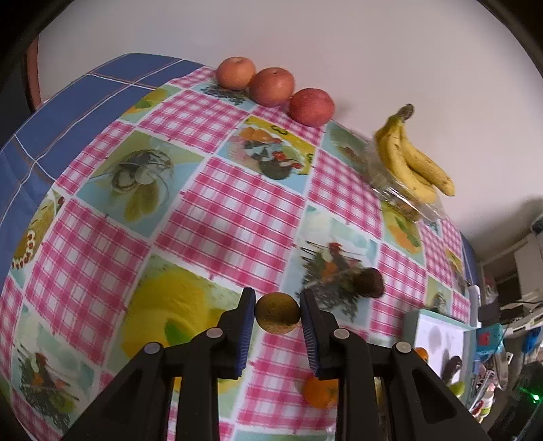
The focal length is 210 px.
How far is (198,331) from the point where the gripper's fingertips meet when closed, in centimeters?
7.5

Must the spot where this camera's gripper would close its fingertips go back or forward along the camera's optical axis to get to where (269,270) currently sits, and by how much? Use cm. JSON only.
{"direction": "forward", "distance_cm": 6.3}

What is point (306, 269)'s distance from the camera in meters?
0.21

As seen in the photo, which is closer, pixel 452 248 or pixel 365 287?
pixel 365 287

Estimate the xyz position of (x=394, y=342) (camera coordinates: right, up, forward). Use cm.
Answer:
(15.4, -13.3, 21.2)

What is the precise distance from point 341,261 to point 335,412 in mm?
171

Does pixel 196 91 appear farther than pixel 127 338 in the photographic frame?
Yes

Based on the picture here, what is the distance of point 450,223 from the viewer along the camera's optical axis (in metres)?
0.42

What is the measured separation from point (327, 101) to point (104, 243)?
0.36 metres

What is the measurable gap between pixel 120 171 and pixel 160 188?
57mm

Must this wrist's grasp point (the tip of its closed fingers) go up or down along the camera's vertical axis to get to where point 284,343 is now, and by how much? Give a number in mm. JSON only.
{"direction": "down", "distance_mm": 59}

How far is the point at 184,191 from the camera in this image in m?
0.19

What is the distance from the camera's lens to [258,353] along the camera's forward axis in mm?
158

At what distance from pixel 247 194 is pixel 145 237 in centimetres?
11.1

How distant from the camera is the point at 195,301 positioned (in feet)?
0.52

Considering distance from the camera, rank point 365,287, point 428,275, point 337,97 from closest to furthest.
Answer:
point 365,287 < point 428,275 < point 337,97

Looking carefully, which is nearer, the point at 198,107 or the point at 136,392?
the point at 136,392

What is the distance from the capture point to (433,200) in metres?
0.29

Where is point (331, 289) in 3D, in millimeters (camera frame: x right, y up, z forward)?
(60, -54, 209)

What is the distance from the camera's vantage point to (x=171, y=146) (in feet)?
0.67

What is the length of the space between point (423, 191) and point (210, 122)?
340mm

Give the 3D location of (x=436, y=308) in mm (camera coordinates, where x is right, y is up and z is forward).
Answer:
(278, -120, 265)

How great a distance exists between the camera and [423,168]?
275 millimetres

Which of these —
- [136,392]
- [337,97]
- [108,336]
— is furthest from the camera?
[337,97]

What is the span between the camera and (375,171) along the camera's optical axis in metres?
0.28

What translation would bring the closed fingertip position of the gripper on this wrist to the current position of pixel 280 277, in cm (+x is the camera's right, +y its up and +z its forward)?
(0.6, -0.2, 6.4)

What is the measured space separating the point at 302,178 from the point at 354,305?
16.3 centimetres
